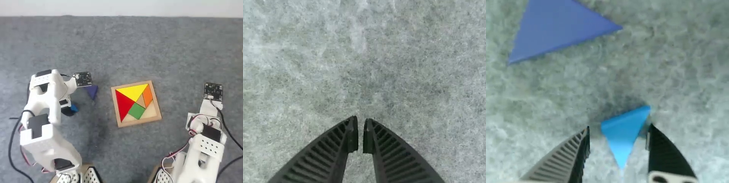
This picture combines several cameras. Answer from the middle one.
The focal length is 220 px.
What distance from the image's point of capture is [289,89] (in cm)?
15.8

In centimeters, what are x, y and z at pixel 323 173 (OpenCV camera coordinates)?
(-1.7, 3.3, 9.1)

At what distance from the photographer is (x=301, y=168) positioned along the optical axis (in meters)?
0.10

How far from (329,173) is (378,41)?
0.334ft

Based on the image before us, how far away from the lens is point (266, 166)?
0.16m

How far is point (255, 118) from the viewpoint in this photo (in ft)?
0.51

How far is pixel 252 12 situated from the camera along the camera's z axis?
158 millimetres

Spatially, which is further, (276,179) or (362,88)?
(362,88)

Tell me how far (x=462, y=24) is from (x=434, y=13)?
0.02m

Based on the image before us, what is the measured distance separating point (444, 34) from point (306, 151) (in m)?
0.13

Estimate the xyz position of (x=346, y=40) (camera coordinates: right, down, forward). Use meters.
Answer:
(-0.013, -0.036, 0.161)

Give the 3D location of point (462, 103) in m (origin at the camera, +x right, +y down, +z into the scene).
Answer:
(0.073, 0.009, 0.164)

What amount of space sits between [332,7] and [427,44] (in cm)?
7.5

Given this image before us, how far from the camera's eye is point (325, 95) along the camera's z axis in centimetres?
15.9

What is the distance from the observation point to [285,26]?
0.16 metres

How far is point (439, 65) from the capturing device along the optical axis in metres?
0.16

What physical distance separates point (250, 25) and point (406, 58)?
0.11 meters

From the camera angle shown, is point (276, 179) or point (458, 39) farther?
point (458, 39)

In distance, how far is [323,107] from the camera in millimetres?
159

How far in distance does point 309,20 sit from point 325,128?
3.03 inches

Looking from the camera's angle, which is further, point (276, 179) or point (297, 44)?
point (297, 44)
